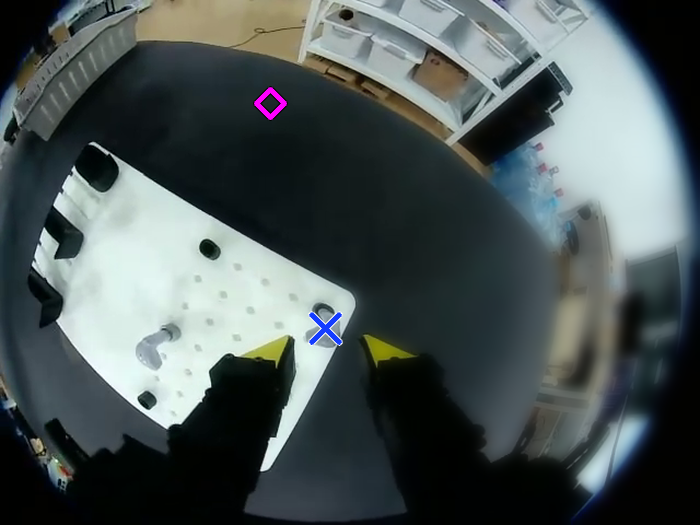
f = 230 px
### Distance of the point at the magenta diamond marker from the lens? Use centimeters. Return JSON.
{"result_cm": 16.9}

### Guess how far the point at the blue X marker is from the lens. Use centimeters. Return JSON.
{"result_cm": 11.1}

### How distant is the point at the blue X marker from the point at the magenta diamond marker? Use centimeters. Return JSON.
{"result_cm": 19.0}

